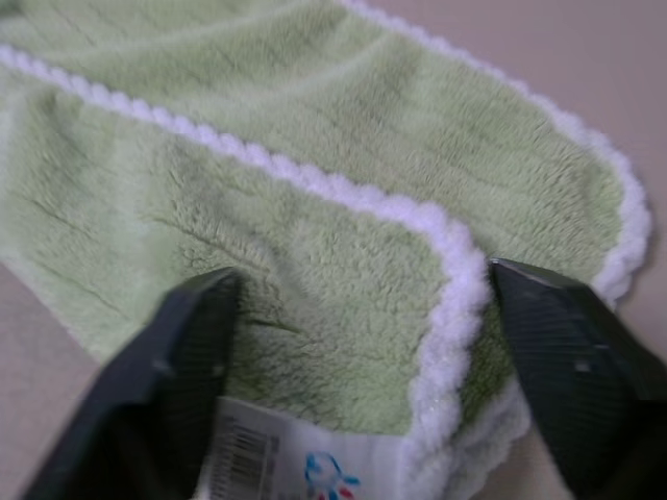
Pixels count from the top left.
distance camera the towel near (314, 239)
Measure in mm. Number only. 103
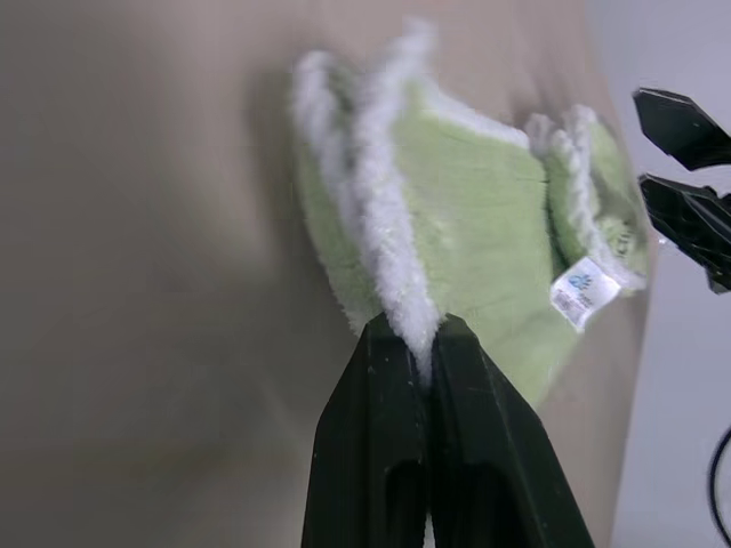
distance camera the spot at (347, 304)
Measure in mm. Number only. 110
